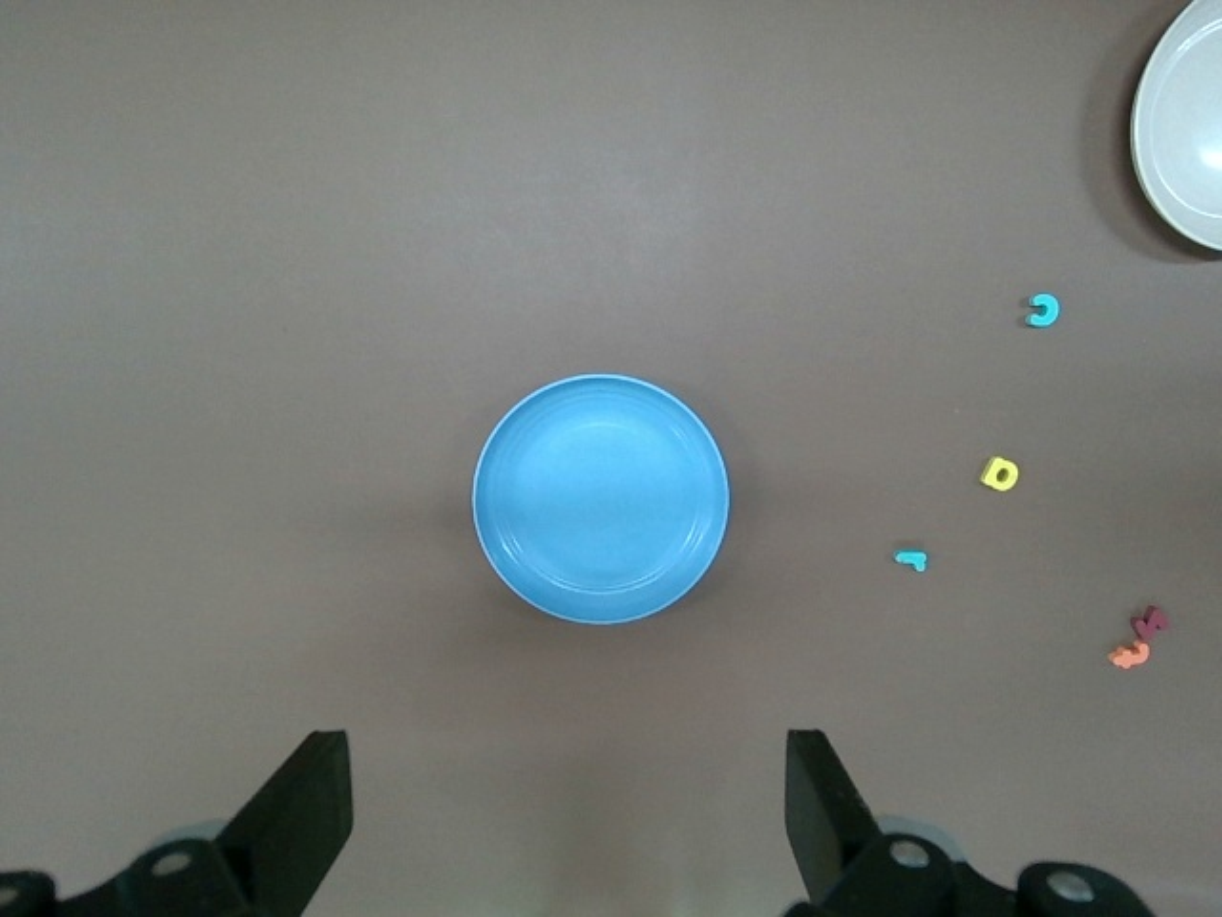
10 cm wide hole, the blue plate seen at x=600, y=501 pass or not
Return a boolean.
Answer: False
